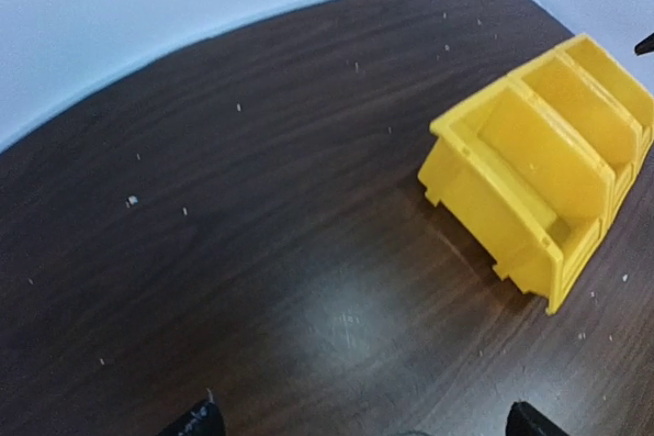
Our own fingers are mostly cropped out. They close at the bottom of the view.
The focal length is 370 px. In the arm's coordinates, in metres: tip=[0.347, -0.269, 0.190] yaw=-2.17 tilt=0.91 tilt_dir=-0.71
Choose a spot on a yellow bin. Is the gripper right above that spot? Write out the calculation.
Yellow bin: pixel (534, 160)
Going straight down, the gripper lands at: (329, 416)
Gap right in the picture ≈ 0.190 m
Gap up in the picture ≈ 0.225 m
Picture right, in the arm's axes = (cos(yaw), sin(yaw)) = (cos(-2.17), sin(-2.17)) = (-0.564, -0.826)
Picture up, in the arm's axes = (-sin(yaw), cos(yaw)) = (0.826, -0.564)
Move = gap right * picture right + gap up * picture up = 0.190 * (-0.564, -0.826) + 0.225 * (0.826, -0.564) = (0.079, -0.284) m
New position = tip + move = (0.347, -0.269) + (0.079, -0.284) = (0.426, -0.553) m
Distance to move = sqrt(0.079^2 + (-0.284)^2) = 0.295 m
Lined up (within 0.02 m)? 0.295 >= 0.02, so no
